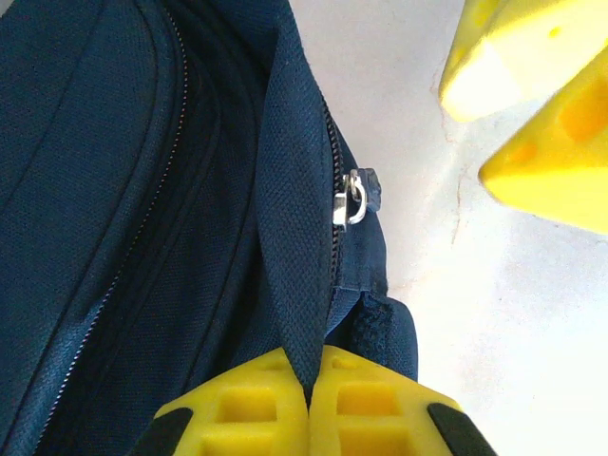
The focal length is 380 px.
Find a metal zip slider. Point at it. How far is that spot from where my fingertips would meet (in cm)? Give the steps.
Where the fingertips would meet: pixel (310, 366), depth ≈ 9.4 cm
Metal zip slider: pixel (362, 190), depth ≈ 9.3 cm
Forward = object depth - fingertip depth = 9.3 - 9.4 = -0.1 cm
Right of the fingertips ≈ 1.3 cm
Down from the fingertips ≈ -4.4 cm
Total distance = √(forward² + right² + down²) = √((-0.1)² + 1.3² + (-4.4)²) = 4.6 cm
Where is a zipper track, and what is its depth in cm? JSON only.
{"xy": [108, 294], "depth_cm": 9.7}
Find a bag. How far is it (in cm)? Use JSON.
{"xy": [178, 163], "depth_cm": 10.6}
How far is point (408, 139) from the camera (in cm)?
19.5
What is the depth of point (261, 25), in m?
0.095
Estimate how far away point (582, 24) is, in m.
0.102
